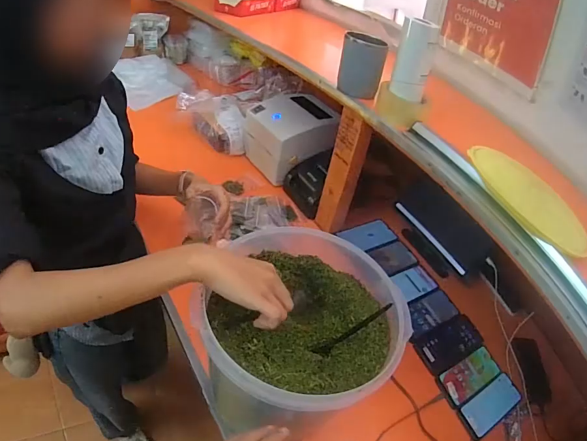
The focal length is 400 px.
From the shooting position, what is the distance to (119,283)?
14.83 inches

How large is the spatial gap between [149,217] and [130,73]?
2.574ft

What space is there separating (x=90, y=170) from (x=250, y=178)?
22.10 inches

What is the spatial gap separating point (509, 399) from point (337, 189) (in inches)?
22.19

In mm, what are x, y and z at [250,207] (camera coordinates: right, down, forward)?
(-95, -29, 880)

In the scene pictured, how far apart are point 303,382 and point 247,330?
0.308 feet

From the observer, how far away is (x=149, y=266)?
0.39 m

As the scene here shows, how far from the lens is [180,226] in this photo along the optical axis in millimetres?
821

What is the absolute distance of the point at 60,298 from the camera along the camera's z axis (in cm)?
36.4

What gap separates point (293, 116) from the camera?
3.189 feet

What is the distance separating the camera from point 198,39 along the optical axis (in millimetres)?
1513

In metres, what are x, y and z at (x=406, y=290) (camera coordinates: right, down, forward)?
(0.244, 0.138, 0.822)

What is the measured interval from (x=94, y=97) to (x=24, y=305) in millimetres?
354

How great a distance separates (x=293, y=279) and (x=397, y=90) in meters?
0.39

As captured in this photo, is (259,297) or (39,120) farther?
(39,120)

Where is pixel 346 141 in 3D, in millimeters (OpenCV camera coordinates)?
(108, -154, 777)

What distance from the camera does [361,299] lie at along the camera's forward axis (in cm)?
51.6

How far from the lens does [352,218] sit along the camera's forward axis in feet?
3.12

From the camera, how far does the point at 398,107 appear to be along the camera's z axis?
0.69m
